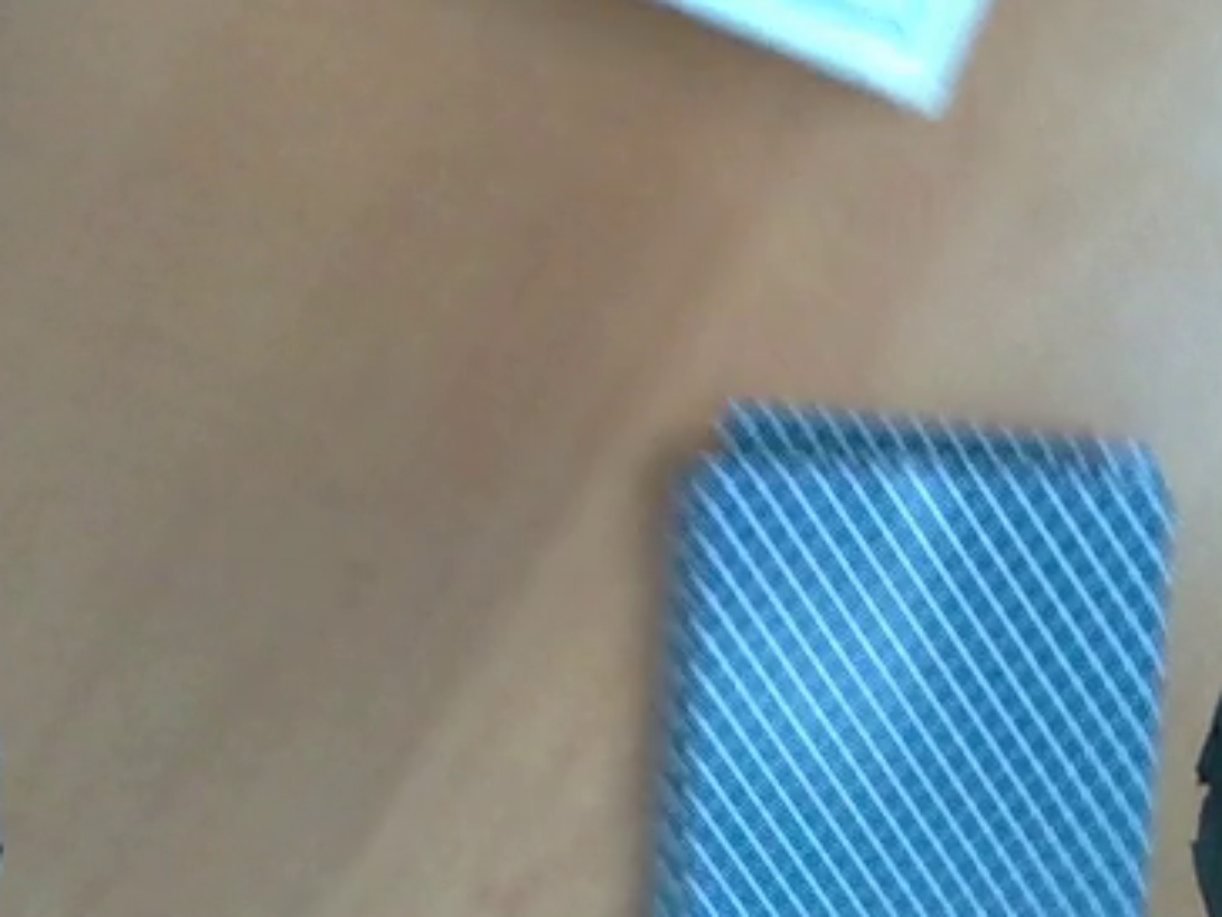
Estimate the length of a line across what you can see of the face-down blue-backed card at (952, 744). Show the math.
Physical span ≈ 6.9 cm
Edge pixels: (661, 720), (1156, 761)
Span in pixels = √((1156 − 661)² + (761 − 720)²) = 497 px
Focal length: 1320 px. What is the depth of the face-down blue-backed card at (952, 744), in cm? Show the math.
Depth = focal length × physical span ÷ span in pixels = 1320 × 6.9 ÷ 497 = 18.3 cm
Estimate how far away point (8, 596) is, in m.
0.205
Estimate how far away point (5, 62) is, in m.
0.194
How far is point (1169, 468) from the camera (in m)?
0.185
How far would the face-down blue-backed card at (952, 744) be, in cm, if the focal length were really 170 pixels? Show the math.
Depth = focal length × physical span ÷ span in pixels = 170 × 6.9 ÷ 497 = 2.4 cm
